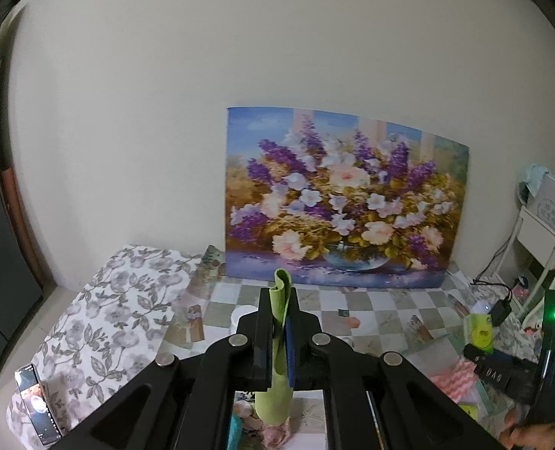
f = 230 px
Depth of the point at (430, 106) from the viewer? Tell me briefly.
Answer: I'd estimate 41.6 centimeters.
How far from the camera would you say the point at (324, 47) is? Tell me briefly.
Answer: 39.9 centimeters or so.
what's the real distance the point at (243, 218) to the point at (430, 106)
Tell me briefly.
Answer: Close to 52.9 centimeters.
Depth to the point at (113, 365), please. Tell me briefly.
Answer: About 30.1 centimeters.
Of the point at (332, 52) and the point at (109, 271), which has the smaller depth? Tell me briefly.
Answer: The point at (332, 52) sits closer.
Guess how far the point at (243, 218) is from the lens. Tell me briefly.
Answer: It's about 51.5 centimeters away.
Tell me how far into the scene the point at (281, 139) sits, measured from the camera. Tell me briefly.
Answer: Close to 46.2 centimeters.
